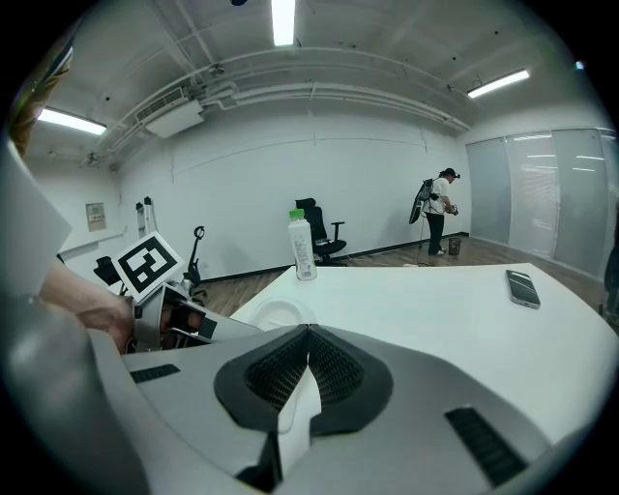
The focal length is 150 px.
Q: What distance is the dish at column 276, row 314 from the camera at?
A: Roughly 0.18 m from the viewpoint.
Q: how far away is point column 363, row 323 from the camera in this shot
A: It's roughly 0.25 m from the lens.
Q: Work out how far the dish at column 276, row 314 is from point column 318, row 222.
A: About 2.19 m, straight-line.
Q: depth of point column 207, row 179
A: It's about 1.99 m away.
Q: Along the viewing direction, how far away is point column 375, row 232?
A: 2.59 m from the camera.
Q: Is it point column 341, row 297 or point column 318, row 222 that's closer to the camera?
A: point column 341, row 297
